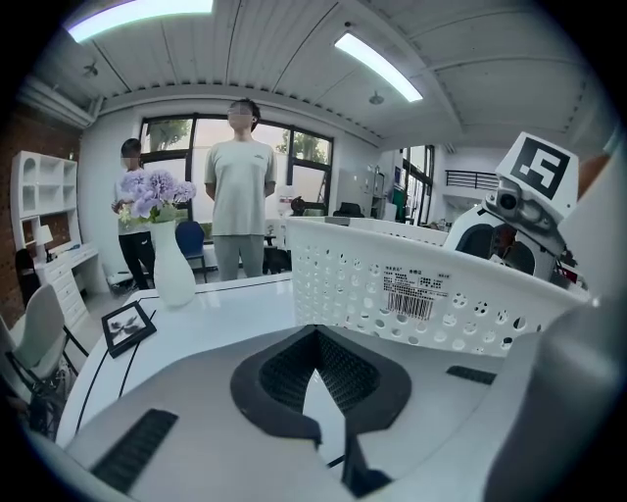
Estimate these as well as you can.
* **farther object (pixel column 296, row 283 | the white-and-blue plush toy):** No white-and-blue plush toy in view.
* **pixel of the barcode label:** column 416, row 294
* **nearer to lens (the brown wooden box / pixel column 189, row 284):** No brown wooden box in this image.
